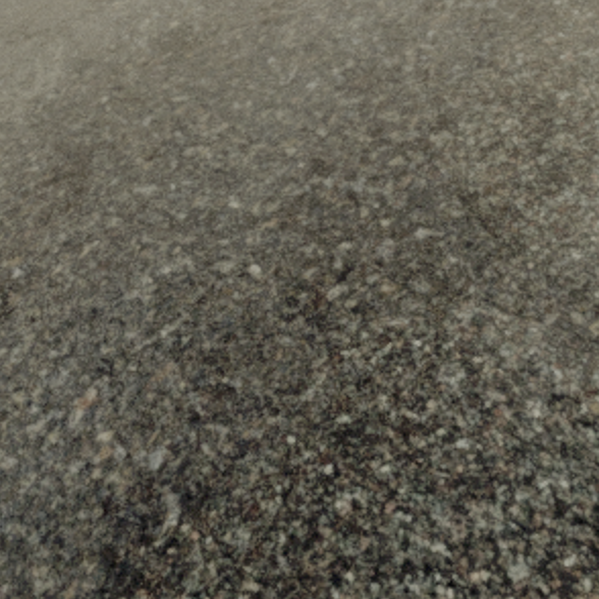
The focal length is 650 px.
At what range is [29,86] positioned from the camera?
496 cm

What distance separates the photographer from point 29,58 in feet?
17.2

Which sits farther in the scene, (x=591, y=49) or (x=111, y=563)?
(x=591, y=49)

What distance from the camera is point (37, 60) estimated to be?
5207 millimetres

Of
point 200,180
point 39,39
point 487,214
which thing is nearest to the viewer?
point 487,214

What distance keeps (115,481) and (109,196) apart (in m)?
1.94

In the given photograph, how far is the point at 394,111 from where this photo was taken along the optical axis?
435 centimetres

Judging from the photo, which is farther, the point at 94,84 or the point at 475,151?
the point at 94,84

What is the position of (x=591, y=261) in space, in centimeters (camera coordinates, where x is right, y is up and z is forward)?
(138, 19, 358)

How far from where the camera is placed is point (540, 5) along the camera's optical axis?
16.2ft

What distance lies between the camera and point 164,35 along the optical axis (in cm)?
518

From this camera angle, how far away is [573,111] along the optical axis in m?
4.26

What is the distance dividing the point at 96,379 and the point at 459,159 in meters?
2.44

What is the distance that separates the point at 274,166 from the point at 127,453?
2029 millimetres

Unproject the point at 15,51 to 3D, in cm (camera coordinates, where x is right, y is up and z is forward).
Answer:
(-251, 219, 536)

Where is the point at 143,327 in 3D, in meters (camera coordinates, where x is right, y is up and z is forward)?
(-0.86, -0.15, 3.41)

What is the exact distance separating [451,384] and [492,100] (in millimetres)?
2049

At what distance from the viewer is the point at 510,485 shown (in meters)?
2.90

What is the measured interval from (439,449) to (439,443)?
3 centimetres

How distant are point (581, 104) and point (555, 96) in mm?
155

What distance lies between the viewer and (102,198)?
405 cm

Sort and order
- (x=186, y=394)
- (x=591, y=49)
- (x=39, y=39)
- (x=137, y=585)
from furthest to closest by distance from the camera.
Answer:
(x=39, y=39)
(x=591, y=49)
(x=186, y=394)
(x=137, y=585)

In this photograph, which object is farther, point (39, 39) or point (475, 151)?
point (39, 39)
